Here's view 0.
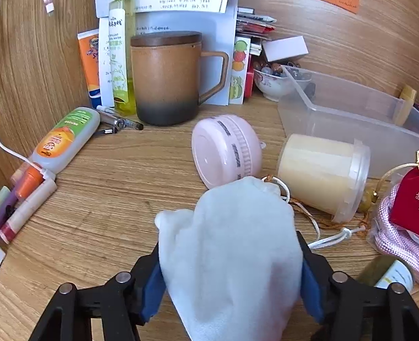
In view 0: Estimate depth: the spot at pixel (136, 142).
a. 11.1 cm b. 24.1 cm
b

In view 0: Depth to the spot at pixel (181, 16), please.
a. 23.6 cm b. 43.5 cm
a

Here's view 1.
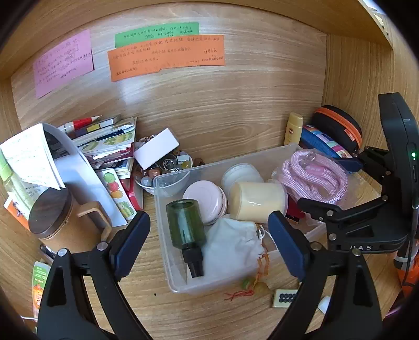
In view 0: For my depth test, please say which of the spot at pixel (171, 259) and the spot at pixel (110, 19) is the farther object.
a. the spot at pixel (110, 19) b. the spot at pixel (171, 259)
a

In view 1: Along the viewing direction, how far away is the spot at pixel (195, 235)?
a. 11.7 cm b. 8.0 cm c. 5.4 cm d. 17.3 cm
d

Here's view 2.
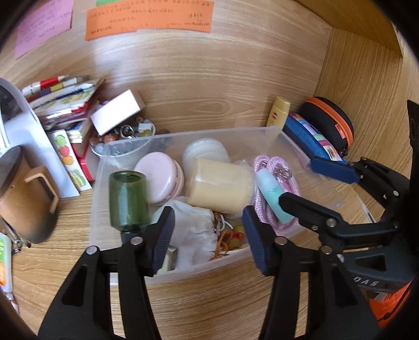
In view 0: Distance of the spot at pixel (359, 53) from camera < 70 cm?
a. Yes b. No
a

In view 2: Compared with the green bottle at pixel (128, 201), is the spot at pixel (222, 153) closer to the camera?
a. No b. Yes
a

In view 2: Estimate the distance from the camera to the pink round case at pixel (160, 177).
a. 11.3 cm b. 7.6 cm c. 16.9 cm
c

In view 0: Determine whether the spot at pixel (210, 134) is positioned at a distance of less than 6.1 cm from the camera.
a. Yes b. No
b

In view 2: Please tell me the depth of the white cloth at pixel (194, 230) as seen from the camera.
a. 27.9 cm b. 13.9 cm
b

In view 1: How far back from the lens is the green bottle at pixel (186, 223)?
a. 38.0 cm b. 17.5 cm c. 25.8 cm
b

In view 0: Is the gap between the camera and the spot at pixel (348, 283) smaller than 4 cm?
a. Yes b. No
b

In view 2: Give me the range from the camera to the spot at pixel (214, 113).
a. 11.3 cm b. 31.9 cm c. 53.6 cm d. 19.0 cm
b

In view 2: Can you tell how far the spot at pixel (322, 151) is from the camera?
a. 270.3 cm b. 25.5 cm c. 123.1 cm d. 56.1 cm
b

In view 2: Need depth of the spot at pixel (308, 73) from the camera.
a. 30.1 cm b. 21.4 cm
a

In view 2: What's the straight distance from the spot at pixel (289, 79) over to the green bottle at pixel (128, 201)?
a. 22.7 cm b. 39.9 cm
b

